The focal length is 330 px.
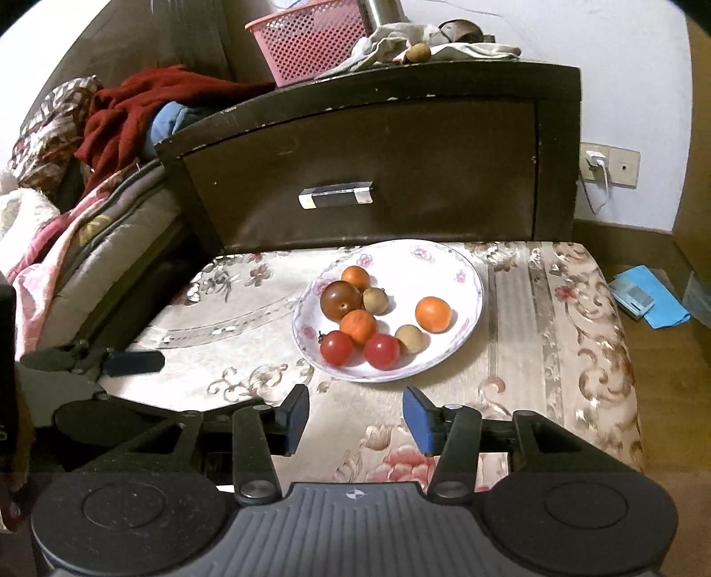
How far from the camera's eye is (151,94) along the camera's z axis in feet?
1.285

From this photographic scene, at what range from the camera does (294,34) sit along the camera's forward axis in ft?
1.267

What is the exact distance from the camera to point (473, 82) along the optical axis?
23.2cm

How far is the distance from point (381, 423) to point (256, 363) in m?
0.151

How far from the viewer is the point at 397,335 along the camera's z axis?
10.70 inches

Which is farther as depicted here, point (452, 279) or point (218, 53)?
point (218, 53)

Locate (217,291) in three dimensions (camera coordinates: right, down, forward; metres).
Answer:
(-0.200, -0.030, 0.438)

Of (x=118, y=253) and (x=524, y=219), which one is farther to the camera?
(x=118, y=253)

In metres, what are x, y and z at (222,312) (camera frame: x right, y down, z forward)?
(-0.175, 0.000, 0.401)

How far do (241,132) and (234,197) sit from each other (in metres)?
0.102

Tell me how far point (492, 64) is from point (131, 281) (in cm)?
52.1

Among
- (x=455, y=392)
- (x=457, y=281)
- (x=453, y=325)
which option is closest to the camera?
(x=455, y=392)

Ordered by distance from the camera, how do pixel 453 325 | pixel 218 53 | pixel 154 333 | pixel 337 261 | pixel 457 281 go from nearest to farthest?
pixel 453 325 → pixel 457 281 → pixel 337 261 → pixel 154 333 → pixel 218 53

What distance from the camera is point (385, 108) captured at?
0.280 m

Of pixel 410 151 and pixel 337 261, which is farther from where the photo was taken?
pixel 337 261

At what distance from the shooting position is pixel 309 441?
0.254 m

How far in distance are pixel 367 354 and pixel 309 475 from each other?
109 mm

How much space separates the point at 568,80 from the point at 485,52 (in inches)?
4.67

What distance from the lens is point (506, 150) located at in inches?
10.70

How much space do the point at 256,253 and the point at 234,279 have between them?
1.96 inches

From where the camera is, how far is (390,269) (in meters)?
0.355

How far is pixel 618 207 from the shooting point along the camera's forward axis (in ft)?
1.844

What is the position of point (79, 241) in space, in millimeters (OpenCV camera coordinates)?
(-373, -95, 317)
